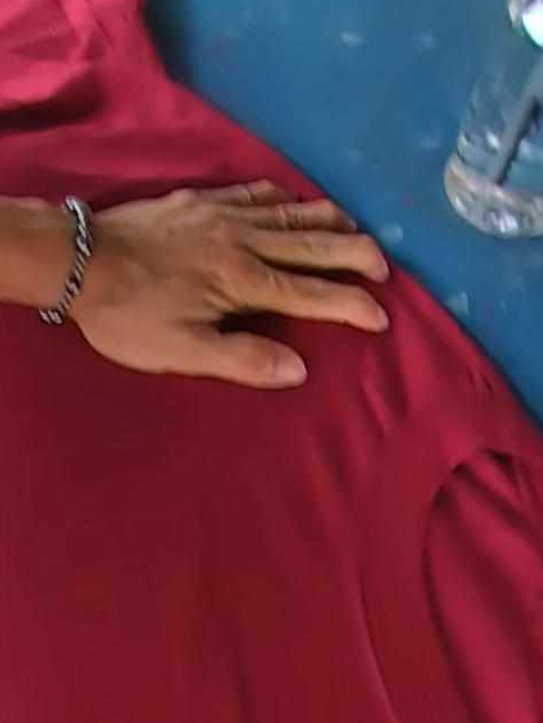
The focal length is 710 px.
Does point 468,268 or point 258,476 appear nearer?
point 258,476

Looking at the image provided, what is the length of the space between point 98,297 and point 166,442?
74 mm

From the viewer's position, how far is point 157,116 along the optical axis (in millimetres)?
407

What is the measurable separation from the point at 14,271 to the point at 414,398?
18.8 cm

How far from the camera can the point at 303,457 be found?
30.5 centimetres

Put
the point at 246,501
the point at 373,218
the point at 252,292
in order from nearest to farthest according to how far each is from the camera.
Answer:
the point at 246,501 < the point at 252,292 < the point at 373,218

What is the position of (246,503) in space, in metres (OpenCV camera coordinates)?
(-0.011, 0.060, 0.302)

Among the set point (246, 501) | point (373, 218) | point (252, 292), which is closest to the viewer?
point (246, 501)

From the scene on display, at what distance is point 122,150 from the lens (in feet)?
1.295

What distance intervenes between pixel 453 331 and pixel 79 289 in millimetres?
181

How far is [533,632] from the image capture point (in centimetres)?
27.8

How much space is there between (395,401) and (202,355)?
9.1 centimetres

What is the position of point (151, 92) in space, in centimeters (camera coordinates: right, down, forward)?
(-7.1, -16.0, 40.9)

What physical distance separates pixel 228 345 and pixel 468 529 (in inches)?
5.01

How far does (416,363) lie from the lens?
335 millimetres

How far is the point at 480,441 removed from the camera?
312 millimetres

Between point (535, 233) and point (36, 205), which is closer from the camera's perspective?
point (36, 205)

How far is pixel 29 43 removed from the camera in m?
0.450

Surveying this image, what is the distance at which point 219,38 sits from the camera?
0.472 m

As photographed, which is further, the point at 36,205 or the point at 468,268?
the point at 468,268

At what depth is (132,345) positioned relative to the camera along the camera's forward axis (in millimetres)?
323

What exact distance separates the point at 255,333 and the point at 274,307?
0.066 ft

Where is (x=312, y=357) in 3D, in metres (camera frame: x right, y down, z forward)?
(0.019, -0.002, 0.336)
